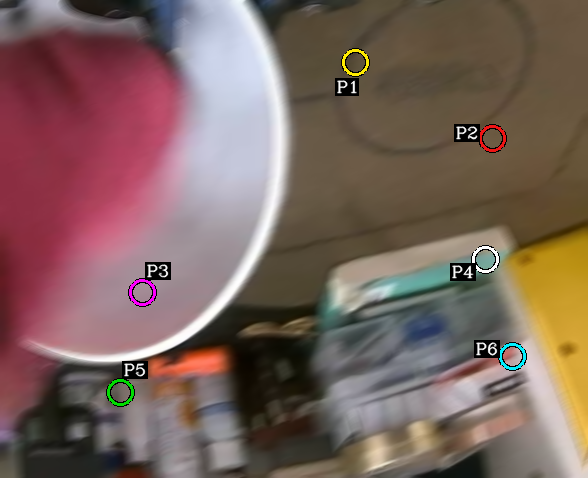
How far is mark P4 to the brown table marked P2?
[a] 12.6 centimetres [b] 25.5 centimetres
a
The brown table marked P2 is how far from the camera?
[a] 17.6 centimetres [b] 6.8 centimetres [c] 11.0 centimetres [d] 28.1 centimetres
d
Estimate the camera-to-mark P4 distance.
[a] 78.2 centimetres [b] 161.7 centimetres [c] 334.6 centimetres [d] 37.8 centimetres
d
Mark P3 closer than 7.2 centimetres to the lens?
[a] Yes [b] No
b
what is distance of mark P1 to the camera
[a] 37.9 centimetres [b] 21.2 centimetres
b
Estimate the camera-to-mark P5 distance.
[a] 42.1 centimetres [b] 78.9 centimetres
a
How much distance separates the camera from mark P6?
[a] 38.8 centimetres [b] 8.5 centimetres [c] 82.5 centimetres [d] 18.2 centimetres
a
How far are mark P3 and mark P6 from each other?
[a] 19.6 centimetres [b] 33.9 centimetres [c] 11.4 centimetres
b
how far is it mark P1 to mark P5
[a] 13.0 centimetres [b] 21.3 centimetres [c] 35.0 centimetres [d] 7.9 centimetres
c
